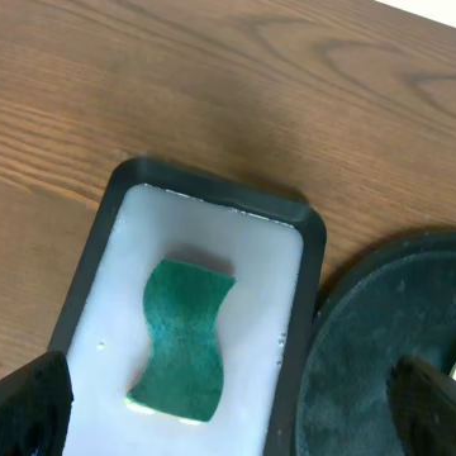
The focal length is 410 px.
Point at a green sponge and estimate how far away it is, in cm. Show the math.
Location: (179, 388)
Opposite edges: (171, 414), (195, 265)
Size in the image = sqrt((195 - 171)^2 + (414 - 265)^2) = 151 px
Real size ≈ 11.3 cm
Depth = focal length * real size / size in the image = 410 * 11.3 / 151 = 30.7 cm
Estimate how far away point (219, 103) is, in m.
0.42
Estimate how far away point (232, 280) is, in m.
0.34
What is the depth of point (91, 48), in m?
0.41
